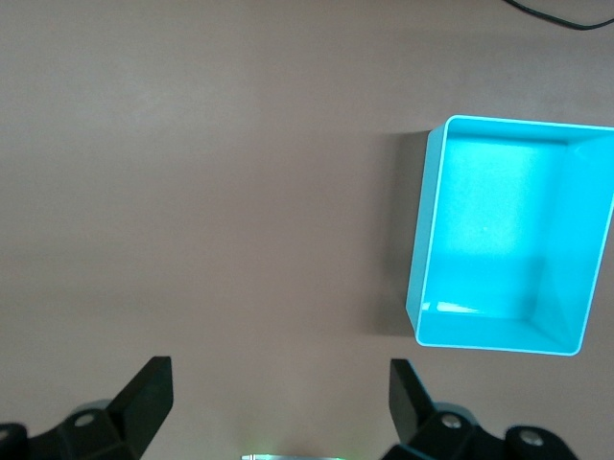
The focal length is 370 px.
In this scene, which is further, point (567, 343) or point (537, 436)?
point (567, 343)

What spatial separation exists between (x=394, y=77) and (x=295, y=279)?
0.354 metres

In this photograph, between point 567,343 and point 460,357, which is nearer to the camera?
point 567,343

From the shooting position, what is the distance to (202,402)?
66.6 cm

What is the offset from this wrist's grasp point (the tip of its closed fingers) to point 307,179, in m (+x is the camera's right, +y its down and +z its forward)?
(0.008, -0.142, 0.425)

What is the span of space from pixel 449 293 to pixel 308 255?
0.805 feet

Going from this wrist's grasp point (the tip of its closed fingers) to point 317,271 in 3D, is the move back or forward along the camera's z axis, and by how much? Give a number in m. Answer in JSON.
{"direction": "forward", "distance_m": 0.453}

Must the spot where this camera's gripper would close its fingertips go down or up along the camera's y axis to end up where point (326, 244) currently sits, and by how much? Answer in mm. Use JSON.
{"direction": "up", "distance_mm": 38}

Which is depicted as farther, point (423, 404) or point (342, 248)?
point (342, 248)

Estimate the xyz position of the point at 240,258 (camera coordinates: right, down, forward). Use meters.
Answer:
(-0.114, 0.044, 0.614)

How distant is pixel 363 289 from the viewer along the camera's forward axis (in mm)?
623

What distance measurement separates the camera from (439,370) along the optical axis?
2.132ft

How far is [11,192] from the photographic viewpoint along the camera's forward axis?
0.596m

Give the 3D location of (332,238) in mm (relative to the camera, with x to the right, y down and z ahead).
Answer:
(38, 11, 606)

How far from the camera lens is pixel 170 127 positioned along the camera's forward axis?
575 mm

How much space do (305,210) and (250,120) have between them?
6.44 inches

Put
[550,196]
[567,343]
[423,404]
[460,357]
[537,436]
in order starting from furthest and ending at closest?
[460,357] → [550,196] → [567,343] → [423,404] → [537,436]

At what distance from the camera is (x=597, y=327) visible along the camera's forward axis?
0.632 m

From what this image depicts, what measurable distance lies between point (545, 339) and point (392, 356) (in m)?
0.238

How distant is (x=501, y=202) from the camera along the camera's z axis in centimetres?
59.0

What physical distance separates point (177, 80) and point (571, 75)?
596 mm

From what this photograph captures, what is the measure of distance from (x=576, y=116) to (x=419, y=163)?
0.249 m

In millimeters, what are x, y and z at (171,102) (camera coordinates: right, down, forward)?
(-212, -199, 568)

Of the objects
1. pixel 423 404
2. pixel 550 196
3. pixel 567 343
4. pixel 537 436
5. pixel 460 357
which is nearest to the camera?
pixel 537 436

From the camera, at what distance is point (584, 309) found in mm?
522

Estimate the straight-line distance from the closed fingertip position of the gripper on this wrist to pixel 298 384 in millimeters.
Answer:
538

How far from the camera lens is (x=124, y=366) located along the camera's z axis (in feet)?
2.145
